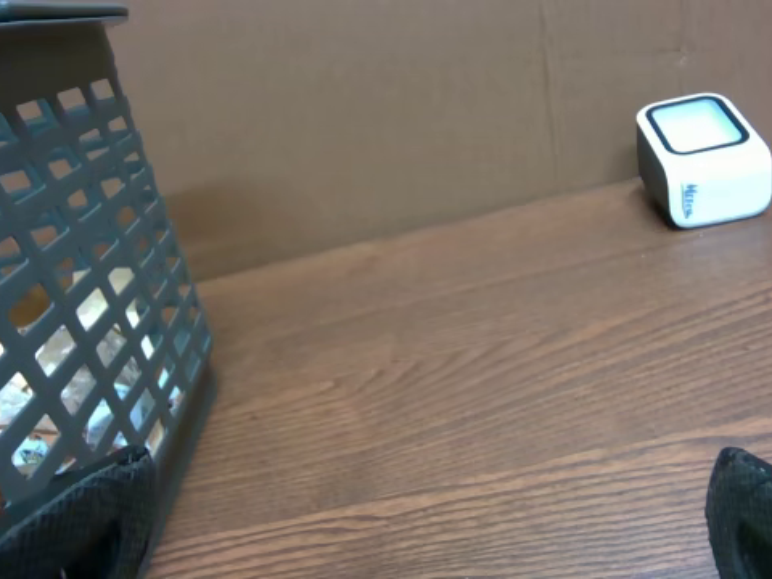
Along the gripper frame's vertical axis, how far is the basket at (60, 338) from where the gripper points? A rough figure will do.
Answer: down: 0.06 m
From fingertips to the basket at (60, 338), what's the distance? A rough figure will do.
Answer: 0.24 m
